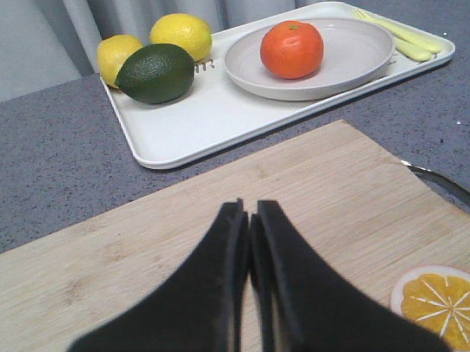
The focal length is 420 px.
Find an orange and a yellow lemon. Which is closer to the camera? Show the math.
Orange: pixel (292, 47), depth ≈ 45.4 cm
Yellow lemon: pixel (188, 31), depth ≈ 52.8 cm
Depths: 45.4 < 52.8
Answer: orange
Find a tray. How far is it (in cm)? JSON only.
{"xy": [218, 114], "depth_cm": 45.1}
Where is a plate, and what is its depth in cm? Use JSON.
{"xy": [359, 48], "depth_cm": 53.2}
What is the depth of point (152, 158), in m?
0.400
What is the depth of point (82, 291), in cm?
26.9
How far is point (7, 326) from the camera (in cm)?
25.5
